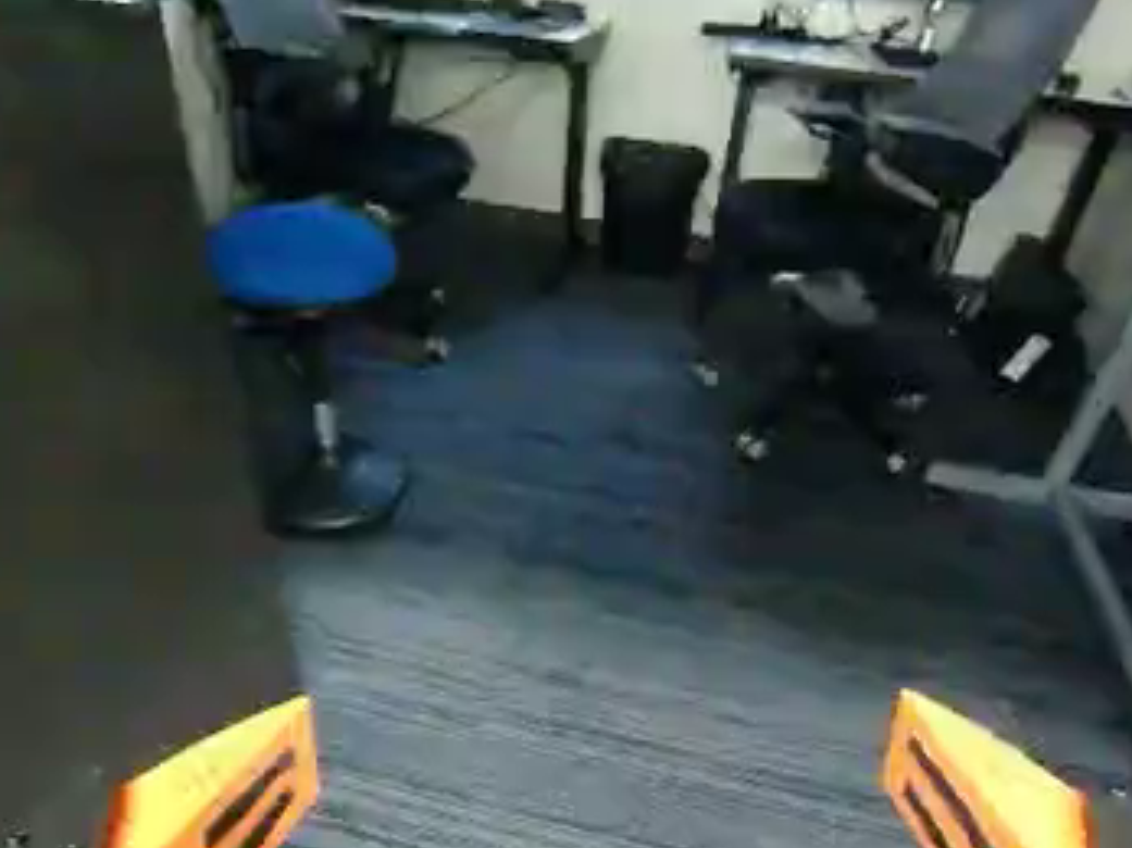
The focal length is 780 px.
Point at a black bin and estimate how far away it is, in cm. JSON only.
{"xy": [650, 177], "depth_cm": 274.2}
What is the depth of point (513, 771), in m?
1.220
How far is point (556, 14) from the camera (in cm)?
259.4
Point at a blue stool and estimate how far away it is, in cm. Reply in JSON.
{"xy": [295, 262], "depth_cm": 129.7}
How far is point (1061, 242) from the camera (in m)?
2.626
